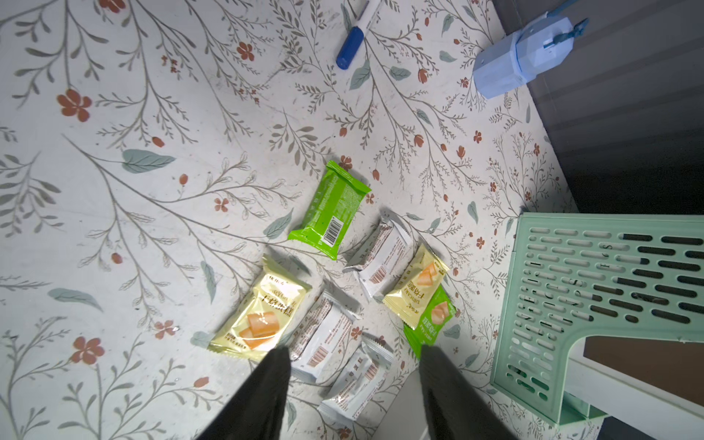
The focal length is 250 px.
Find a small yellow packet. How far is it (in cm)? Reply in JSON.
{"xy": [407, 300], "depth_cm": 28.3}
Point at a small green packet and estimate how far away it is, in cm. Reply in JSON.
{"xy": [341, 191], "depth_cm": 24.7}
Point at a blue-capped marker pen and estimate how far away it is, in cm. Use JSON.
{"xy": [355, 37], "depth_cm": 24.9}
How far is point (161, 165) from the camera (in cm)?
19.4
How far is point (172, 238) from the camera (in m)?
0.199
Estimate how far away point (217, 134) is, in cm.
21.0
